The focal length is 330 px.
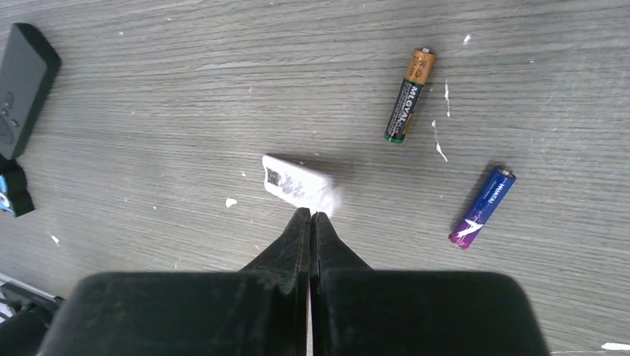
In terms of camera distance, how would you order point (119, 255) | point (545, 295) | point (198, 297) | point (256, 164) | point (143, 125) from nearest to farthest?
1. point (198, 297)
2. point (545, 295)
3. point (256, 164)
4. point (143, 125)
5. point (119, 255)

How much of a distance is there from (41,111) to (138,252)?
14.9cm

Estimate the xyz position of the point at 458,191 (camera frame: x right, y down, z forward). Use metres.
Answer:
(0.071, 0.007, 0.160)

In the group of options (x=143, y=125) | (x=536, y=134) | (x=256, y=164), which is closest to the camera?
(x=536, y=134)

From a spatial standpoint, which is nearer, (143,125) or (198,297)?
(198,297)

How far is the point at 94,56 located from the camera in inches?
9.17

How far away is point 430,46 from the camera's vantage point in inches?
5.59

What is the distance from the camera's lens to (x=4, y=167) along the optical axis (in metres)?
0.33

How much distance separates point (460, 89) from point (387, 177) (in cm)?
5.5

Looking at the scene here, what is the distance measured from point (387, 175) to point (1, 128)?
0.35 metres

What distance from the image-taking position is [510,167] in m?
0.15

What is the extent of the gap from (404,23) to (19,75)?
294 millimetres

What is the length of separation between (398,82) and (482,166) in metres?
0.06

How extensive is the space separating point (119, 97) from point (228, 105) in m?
0.10

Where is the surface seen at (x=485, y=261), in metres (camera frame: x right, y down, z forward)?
(0.088, 0.043, 0.167)

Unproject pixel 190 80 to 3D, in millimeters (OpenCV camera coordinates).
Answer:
(-78, -61, 204)

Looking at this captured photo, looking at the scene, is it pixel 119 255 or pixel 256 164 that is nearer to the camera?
pixel 256 164

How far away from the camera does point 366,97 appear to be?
162mm

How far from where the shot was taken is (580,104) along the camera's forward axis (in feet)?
0.42

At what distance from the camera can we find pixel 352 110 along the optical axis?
168 millimetres

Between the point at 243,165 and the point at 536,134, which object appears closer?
the point at 536,134

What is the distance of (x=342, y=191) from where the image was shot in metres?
0.19

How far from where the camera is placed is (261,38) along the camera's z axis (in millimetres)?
174
